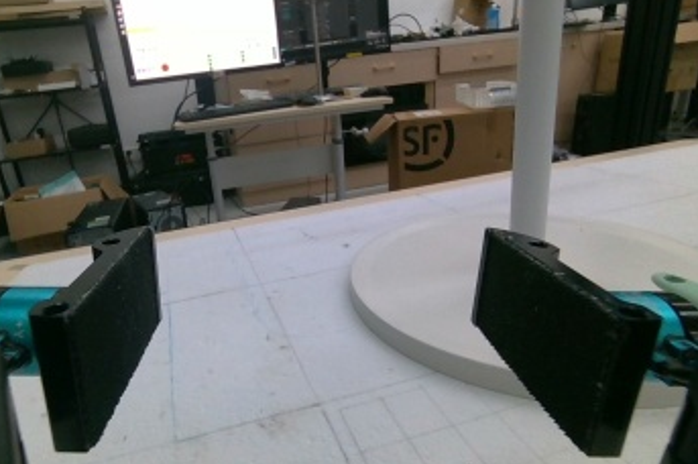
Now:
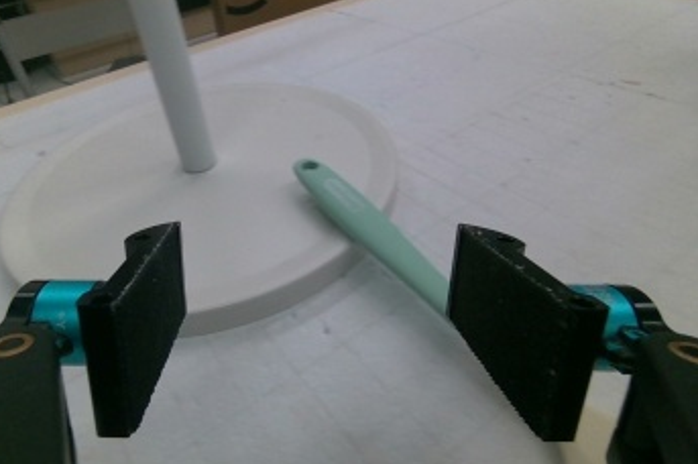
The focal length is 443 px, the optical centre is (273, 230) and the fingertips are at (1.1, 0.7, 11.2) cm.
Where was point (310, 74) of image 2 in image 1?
[585, 213]
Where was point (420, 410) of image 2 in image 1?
out of view
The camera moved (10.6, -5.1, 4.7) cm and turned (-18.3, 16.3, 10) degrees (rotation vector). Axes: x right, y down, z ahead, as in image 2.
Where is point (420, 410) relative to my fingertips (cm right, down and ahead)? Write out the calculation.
Same point in image 1: out of view, so can't triangulate
Depth ≈ 13.7 cm
Right of the camera = (x − centre x) × depth ÷ focal length = (420 − 273) × 13.7 ÷ 443 = 4.5 cm
Down from the camera = (y − centre y) × depth ÷ focal length = (410 − 230) × 13.7 ÷ 443 = 5.6 cm
From the fingertips = (right, down, depth) − fingertips = (4.5, 5.6, 13.7) − (1.1, 0.7, 11.2) = (3.4, 4.9, 2.5) cm
Would the fingertips close on that exact spot? no
